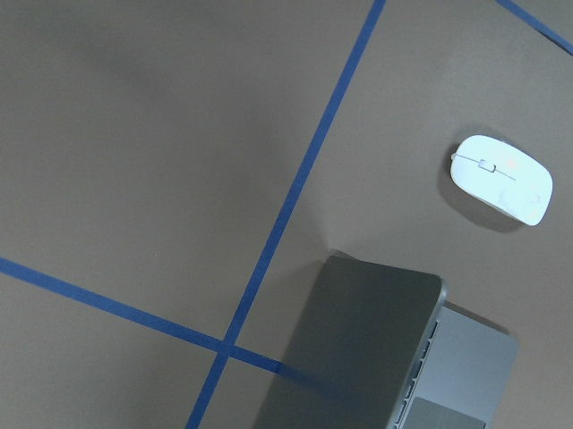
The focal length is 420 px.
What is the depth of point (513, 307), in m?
0.41
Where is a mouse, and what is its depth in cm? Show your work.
Position in the image: (490, 169)
Edges: (487, 204), (517, 149)
Apparent size = √((517 − 487)² + (204 − 149)²) = 63 px
Real size ≈ 6.0 cm
Distance from the camera = focal length × real size / apparent size = 420 × 6.0 / 63 = 40.0 cm
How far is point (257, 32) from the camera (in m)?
0.35
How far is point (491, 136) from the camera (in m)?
0.40
